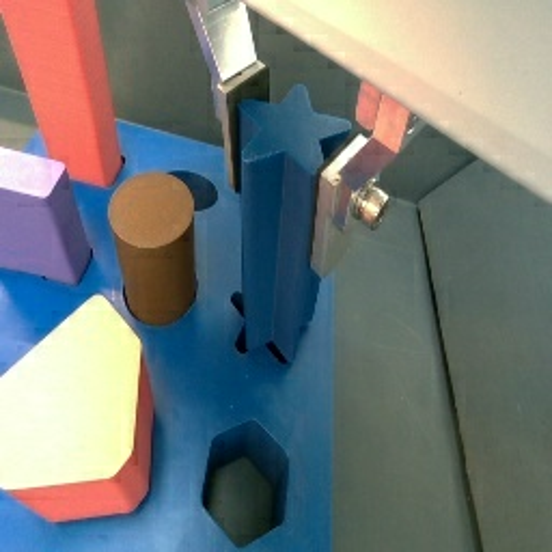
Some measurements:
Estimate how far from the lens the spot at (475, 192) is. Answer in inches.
~12.1 in.
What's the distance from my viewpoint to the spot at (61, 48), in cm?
~17.8 cm.
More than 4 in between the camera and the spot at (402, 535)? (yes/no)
Yes.
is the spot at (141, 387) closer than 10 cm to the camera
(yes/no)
No.
